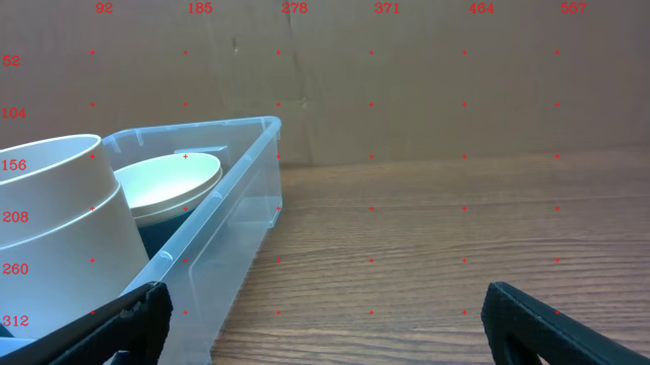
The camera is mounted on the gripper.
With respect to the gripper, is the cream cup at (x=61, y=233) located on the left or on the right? left
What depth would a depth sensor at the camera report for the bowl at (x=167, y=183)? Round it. approximately 46 centimetres
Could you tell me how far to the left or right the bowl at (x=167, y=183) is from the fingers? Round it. 22 centimetres left
